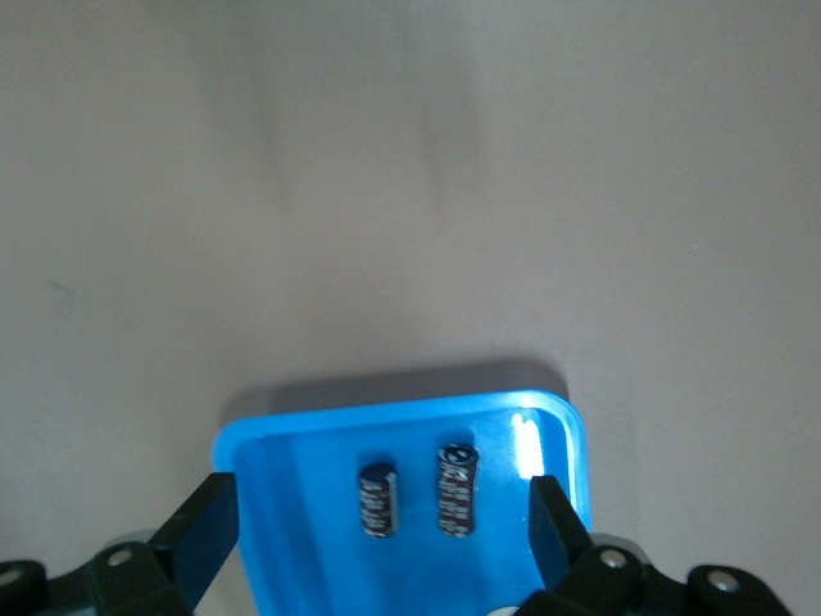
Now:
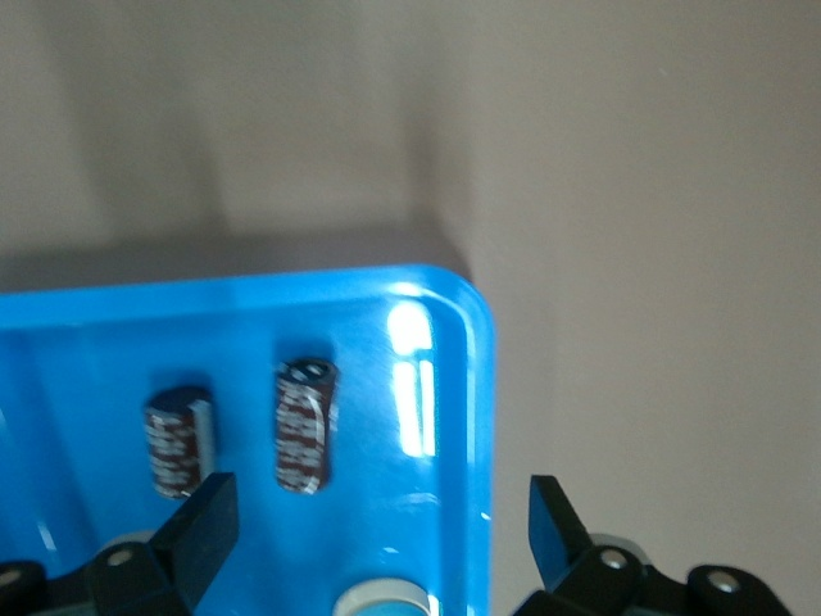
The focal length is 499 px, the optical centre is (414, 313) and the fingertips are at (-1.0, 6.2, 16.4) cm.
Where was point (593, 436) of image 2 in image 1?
[672, 499]
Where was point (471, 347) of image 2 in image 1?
[568, 438]
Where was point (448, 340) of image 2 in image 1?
[551, 434]
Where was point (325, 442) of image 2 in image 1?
[471, 502]
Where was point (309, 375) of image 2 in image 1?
[459, 457]
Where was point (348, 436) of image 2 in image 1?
[486, 498]
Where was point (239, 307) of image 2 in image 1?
[417, 420]
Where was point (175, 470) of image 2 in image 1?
[377, 519]
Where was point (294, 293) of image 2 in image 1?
[448, 408]
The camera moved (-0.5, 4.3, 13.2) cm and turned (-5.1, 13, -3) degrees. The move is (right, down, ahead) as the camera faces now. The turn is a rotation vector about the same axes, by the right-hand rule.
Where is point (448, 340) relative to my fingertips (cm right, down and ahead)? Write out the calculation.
In image 1: (551, 434)
Lens distortion: small
Corrected for the turn = (551, 434) rotated by (5.1, -13, 3) degrees = (428, 388)
Parallax in y = 388 - 340 = 48 px
Pixels from centre = 388 - 313 = 75 px
Depth = (focal length * move down - pixels from centre * move ahead) / parallax = (499 * 4.3 - 75 * 13.2) / 48 = (2145.7 - 990) / 48 = 1155.7 / 48 = 24.1 cm
Right of the camera = (x - centre x) * depth / focal length = (448 - 414) * 24.1 / 499 = 1.6 cm
Down from the camera = (y - centre y) * depth / focal length = (340 - 313) * 24.1 / 499 = 1.3 cm
Offset = (right, down, depth) - fingertips = (1.6, 1.3, 24.1) - (-1.0, 6.2, 16.4) = (2.6, -4.9, 7.7) cm
If I closed now, would that point be between the fingertips? no
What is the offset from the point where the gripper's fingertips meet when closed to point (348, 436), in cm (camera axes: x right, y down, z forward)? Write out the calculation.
In image 1: (486, 498)
Lens distortion: small, but the parallax is too slight for a reliable depth
Depth ≈ 26.9 cm
Right of the camera = (x - centre x) * depth / focal length = (348 - 414) * 26.9 / 499 = -3.6 cm
Down from the camera = (y - centre y) * depth / focal length = (436 - 313) * 26.9 / 499 = 6.6 cm
Offset = (right, down, depth) - fingertips = (-3.6, 6.6, 26.9) - (-1.0, 6.2, 16.4) = (-2.6, 0.4, 10.5) cm
If I closed now, would that point be between the fingertips? no
